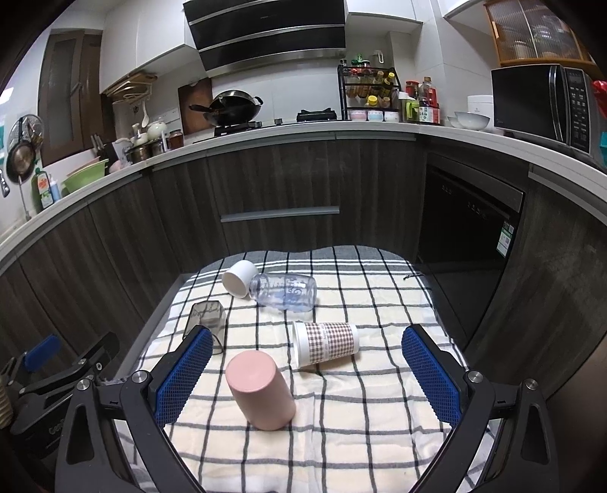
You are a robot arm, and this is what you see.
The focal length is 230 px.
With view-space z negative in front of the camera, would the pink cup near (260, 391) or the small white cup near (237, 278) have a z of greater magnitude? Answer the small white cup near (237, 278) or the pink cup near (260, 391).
the small white cup

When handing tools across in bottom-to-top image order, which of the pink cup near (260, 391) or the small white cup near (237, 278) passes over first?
the pink cup

